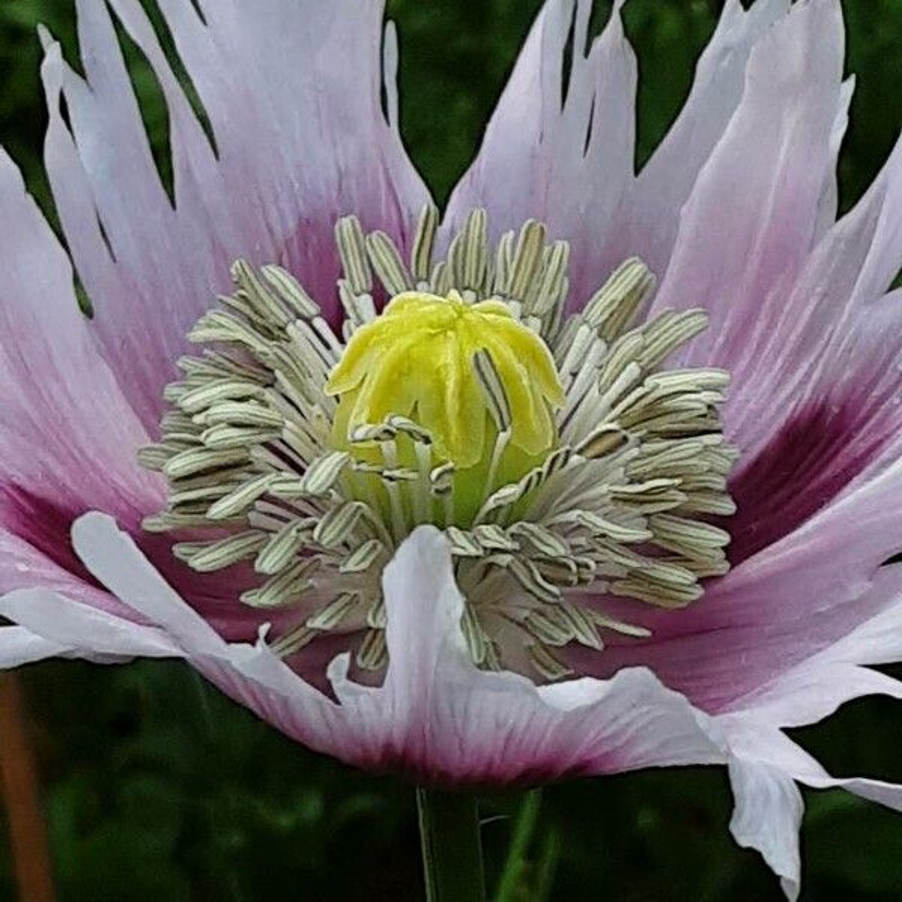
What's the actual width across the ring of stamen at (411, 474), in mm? 44
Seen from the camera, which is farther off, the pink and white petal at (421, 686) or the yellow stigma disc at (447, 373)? yellow stigma disc
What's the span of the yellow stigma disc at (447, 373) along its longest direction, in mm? 17
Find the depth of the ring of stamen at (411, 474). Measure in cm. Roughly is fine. 28
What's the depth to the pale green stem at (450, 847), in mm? 253
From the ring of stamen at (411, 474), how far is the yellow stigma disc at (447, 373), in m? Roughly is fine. 0.01
